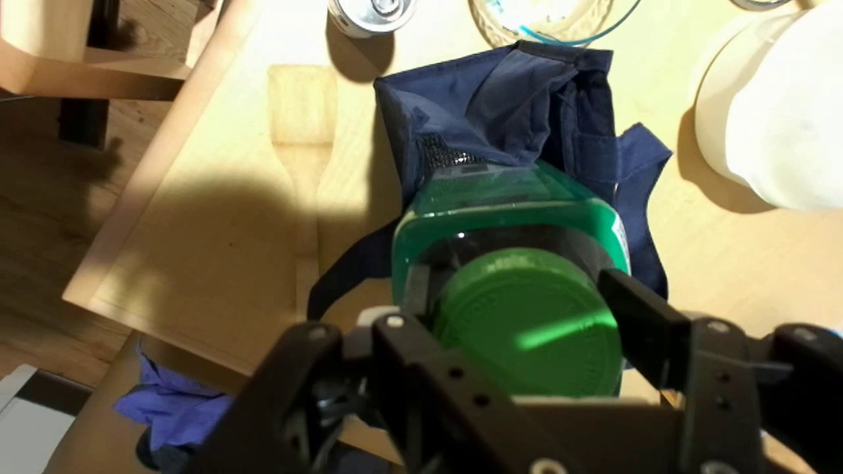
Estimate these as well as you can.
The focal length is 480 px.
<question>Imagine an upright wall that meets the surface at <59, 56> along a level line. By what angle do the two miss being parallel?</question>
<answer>13°.</answer>
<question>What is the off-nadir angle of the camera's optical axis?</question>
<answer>24°.</answer>
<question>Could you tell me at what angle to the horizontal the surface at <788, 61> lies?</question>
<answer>27°.</answer>
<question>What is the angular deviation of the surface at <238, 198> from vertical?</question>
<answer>90°.</answer>
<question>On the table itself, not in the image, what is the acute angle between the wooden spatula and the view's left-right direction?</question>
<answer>84°.</answer>
